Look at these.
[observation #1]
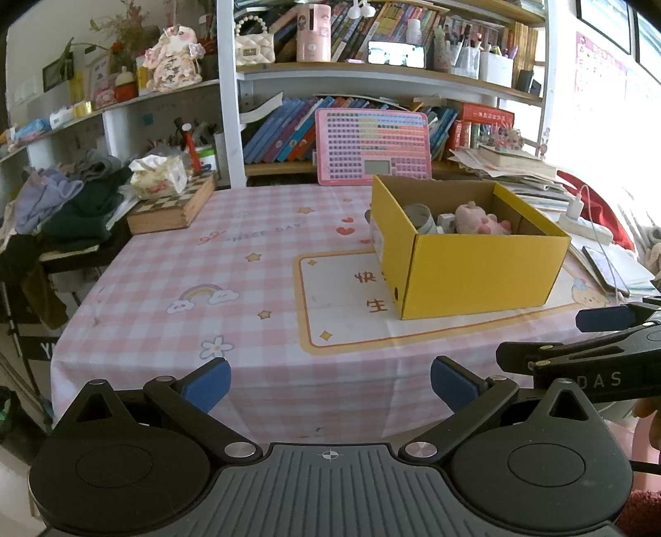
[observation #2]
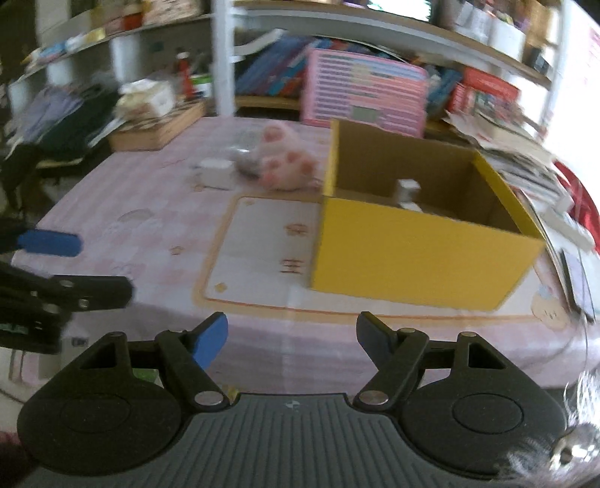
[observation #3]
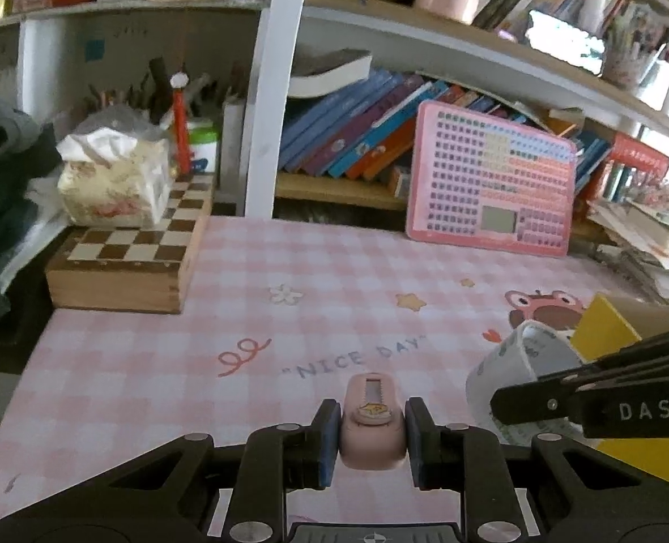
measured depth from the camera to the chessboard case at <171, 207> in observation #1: 0.56 m
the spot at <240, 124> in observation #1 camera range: 0.70 m
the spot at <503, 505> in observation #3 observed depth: 0.06 m
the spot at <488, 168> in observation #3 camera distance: 0.62 m
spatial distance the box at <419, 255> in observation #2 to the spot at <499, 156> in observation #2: 0.50 m
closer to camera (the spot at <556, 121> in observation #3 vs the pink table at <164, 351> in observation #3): the pink table at <164, 351> in observation #3
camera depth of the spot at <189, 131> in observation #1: 0.69 m
